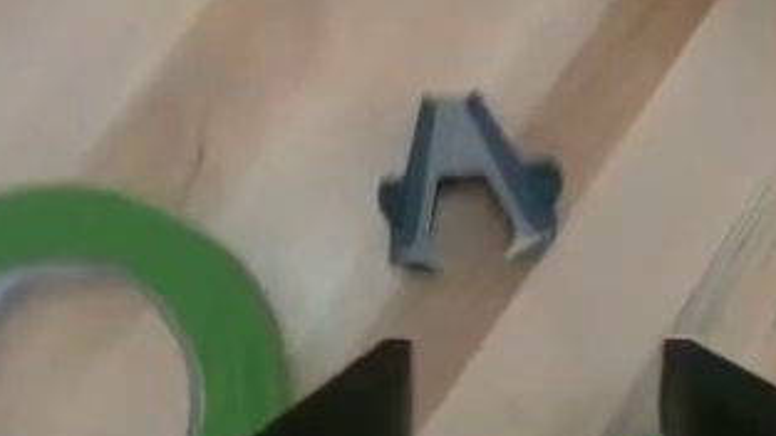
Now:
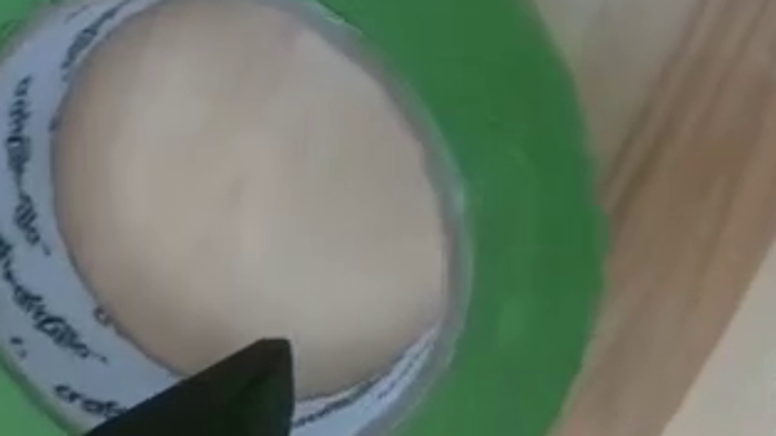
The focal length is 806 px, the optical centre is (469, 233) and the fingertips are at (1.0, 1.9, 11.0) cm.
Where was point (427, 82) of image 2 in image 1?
[202, 345]
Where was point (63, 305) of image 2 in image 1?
out of view
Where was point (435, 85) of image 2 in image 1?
[206, 347]
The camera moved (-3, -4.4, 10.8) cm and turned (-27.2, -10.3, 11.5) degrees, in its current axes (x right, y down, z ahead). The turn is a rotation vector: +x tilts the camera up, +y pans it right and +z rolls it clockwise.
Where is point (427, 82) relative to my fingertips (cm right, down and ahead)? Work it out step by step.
Match in image 1: (202, 345)
Lens distortion: small
Corrected for the turn = (202, 345) rotated by (27.2, 10.3, -11.5) degrees = (339, -6)
Parallax in x = 339 - 427 = -88 px
Pixels from centre = 339 - 469 = -130 px
Depth = (focal length * move right - pixels from centre * move ahead) / parallax = (806 * (-3) - (-130) * 10.8) / (-88) = (-2418 - (-1404)) / (-88) = -1014 / (-88) = 11.5 cm
Right of the camera = (x - centre x) * depth / focal length = (427 - 469) * 11.5 / 806 = -0.6 cm
Down from the camera = (y - centre y) * depth / focal length = (82 - 233) * 11.5 / 806 = -2.2 cm
Offset = (right, down, depth) - fingertips = (-0.6, -2.2, 11.5) - (1.0, 1.9, 11.0) = (-1.6, -4.1, 0.5) cm
If I closed now, would that point be between the fingertips? no
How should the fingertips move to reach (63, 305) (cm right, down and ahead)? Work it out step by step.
Match in image 1: out of view, so can't triangulate
Depth ≈ 14.5 cm
Right of the camera = (x - centre x) * depth / focal length = (63 - 469) * 14.5 / 806 = -7.3 cm
Down from the camera = (y - centre y) * depth / focal length = (305 - 233) * 14.5 / 806 = 1.3 cm
Offset = (right, down, depth) - fingertips = (-7.3, 1.3, 14.5) - (1.0, 1.9, 11.0) = (-8.3, -0.6, 3.5) cm
If I closed now, would that point be between the fingertips? no
